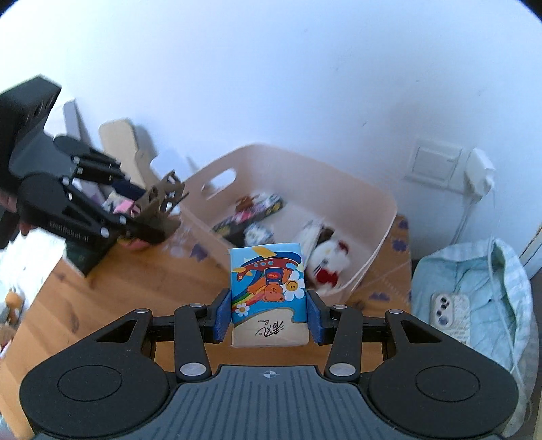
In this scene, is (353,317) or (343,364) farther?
(353,317)

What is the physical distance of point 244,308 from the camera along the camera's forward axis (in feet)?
0.390

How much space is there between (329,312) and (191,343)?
65mm

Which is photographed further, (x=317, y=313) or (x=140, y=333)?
(x=317, y=313)

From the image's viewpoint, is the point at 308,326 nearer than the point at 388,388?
No

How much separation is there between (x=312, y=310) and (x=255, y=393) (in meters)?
0.065

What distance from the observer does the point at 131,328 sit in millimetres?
70

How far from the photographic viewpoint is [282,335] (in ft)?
0.371

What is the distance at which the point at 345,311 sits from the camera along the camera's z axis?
0.089 metres

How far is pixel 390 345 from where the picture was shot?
0.214 feet

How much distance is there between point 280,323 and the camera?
11.6 cm

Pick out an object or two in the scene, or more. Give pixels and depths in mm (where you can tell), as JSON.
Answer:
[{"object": "white plush toy", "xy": [327, 259]}, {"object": "cartoon-printed tissue pack", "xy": [268, 294], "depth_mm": 123}]

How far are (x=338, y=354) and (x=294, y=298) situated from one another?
0.062m

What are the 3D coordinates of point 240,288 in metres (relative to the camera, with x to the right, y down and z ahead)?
(-0.019, 0.037, 0.124)

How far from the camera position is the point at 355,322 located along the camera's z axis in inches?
3.10

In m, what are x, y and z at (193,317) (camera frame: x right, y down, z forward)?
(-0.034, 0.040, 0.082)

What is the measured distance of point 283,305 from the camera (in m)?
0.120

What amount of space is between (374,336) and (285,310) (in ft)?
0.182
